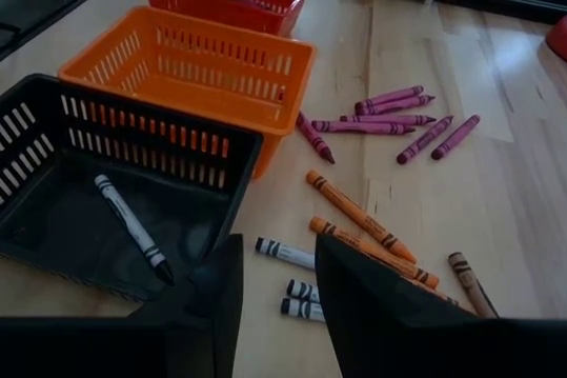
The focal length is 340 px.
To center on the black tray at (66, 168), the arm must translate left.
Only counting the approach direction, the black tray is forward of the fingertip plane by 0.127 m.
